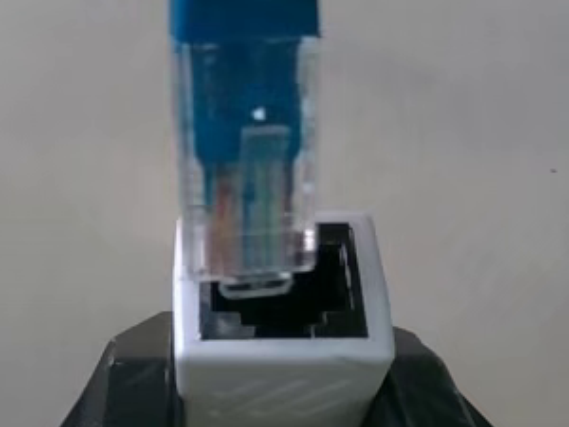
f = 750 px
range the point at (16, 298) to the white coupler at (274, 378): 54 mm
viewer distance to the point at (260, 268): 70 mm
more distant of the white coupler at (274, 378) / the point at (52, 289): The point at (52, 289)
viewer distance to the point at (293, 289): 77 mm
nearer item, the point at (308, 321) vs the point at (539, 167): The point at (308, 321)
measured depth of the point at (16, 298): 109 mm
